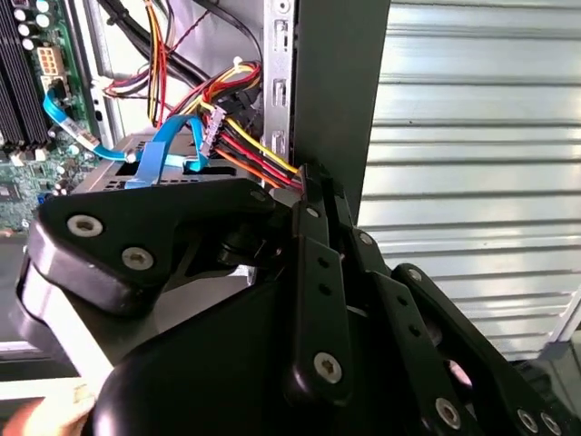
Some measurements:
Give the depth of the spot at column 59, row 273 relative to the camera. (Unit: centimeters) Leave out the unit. 6.6
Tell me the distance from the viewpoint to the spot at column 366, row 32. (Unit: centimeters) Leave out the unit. 14.3
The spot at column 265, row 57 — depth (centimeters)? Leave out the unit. 14.9
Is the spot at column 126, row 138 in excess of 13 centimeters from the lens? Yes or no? yes
